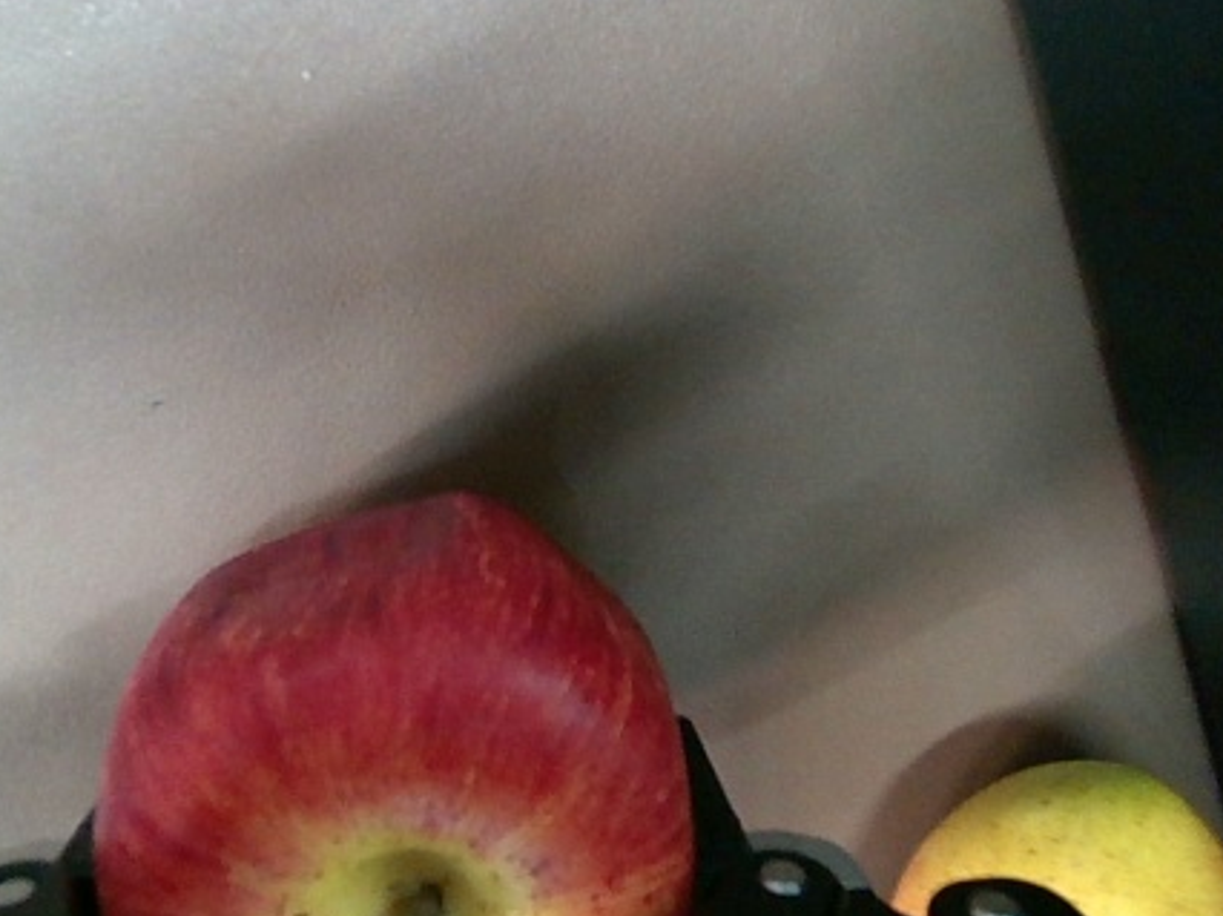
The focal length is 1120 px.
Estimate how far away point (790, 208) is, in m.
0.158
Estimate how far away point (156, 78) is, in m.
0.143
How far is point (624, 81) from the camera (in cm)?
15.1
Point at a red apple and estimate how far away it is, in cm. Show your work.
Position in the image: (391, 796)
Opposite edges: (107, 759), (681, 759)
Span in pixels = 681 - 107 = 574 px
Real span ≈ 5.8 cm
Depth = focal length * real span / span in pixels = 1120 * 5.8 / 574 = 11.3 cm
